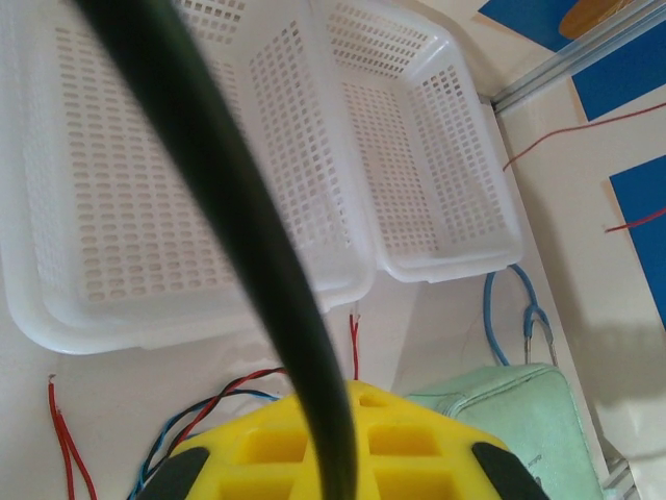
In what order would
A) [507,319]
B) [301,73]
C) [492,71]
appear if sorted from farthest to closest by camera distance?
[492,71], [507,319], [301,73]

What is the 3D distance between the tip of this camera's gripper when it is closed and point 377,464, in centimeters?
3.4

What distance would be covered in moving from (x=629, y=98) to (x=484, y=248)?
0.44 metres

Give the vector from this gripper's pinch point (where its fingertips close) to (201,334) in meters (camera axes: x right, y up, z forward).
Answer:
(-0.087, -0.020, 0.171)

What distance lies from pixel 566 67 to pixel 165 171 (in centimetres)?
75.9

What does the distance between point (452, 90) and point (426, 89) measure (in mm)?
44

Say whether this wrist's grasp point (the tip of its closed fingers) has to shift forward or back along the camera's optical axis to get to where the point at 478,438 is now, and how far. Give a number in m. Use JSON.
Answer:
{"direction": "back", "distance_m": 0.027}

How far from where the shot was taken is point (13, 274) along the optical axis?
215 mm

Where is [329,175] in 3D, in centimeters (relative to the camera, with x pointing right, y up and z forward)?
(-0.4, 7.1, 39.4)

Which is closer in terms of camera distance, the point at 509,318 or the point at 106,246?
the point at 106,246

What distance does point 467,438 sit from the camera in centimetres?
6.6

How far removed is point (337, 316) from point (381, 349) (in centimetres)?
7.0

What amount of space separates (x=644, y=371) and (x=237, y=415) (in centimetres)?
71.3

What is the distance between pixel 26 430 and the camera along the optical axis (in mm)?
280

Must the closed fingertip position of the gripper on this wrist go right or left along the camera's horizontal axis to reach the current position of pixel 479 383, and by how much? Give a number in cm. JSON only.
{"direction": "right", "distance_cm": 15.8}

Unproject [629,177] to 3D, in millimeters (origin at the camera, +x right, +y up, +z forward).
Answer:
(517, 126, 709)

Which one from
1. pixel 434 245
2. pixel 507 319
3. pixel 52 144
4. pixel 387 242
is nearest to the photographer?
pixel 52 144

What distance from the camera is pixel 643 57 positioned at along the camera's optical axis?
687 mm

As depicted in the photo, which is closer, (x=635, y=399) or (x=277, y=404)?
(x=277, y=404)

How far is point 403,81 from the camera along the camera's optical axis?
0.63 meters

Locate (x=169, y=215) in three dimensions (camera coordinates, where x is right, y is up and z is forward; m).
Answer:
(-0.151, 0.031, 0.375)

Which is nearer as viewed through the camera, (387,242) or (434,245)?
(387,242)

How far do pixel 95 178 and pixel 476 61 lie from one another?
66.7 cm

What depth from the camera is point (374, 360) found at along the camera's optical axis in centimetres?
46.8

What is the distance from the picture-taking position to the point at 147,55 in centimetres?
3.5

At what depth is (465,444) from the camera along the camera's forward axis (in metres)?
0.06

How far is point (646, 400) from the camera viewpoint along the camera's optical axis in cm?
70.0
